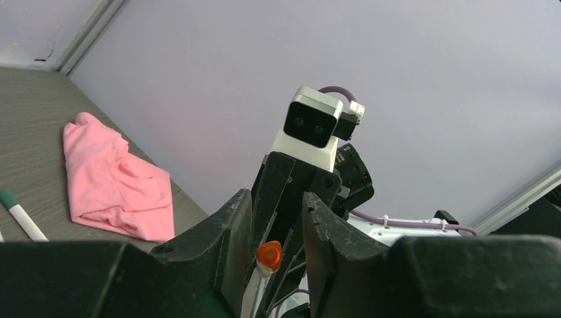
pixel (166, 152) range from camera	29.1 inches
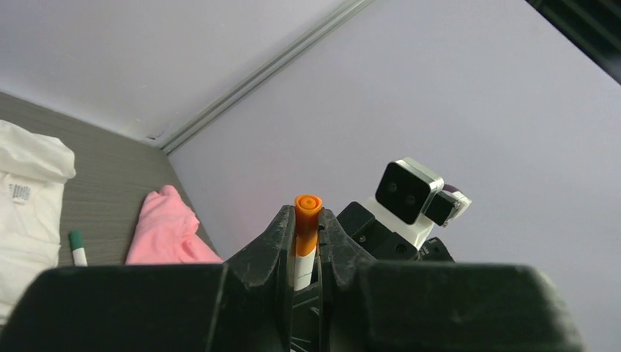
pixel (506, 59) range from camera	27.5 inches
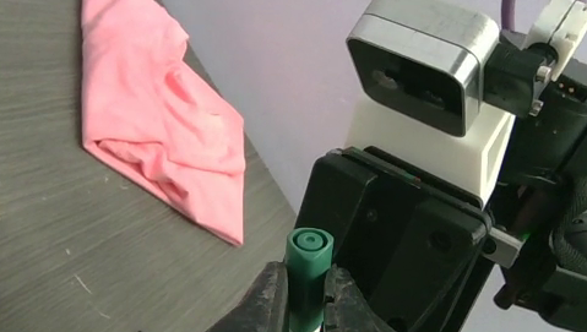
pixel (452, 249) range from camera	6.5 inches
